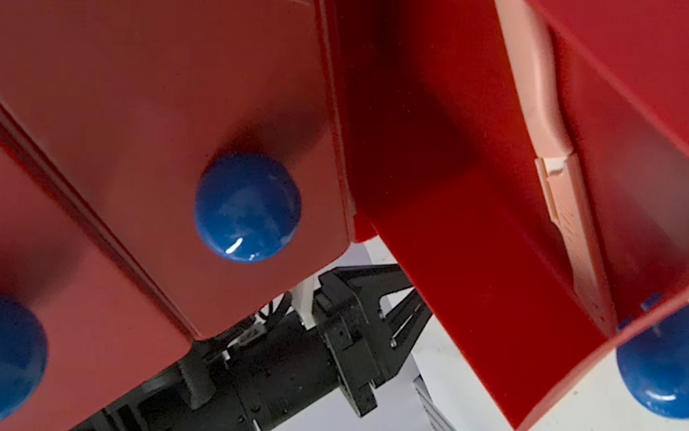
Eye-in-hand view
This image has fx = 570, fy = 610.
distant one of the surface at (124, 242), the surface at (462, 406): surface at (462, 406)
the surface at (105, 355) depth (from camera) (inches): 8.8
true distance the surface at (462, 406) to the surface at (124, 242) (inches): 19.1
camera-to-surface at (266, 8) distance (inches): 5.7
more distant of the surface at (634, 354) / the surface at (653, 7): surface at (634, 354)
